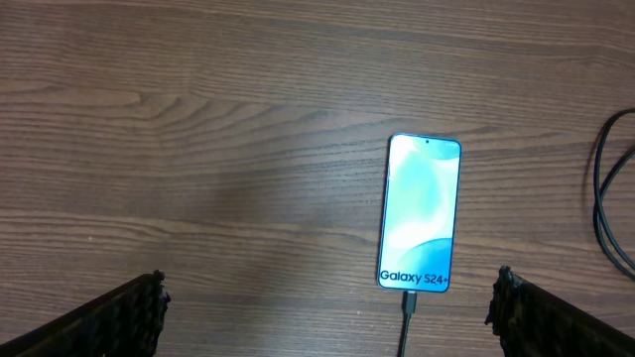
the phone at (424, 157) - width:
7 cm
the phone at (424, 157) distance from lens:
33 cm
